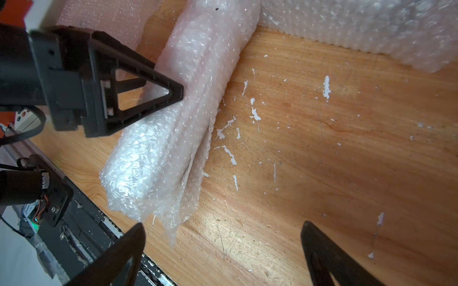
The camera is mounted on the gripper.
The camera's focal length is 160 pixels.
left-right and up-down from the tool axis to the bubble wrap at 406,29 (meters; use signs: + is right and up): (0.145, 0.104)
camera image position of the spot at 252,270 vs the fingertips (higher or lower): lower
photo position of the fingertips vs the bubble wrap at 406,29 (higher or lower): lower
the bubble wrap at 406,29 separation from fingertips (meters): 0.200
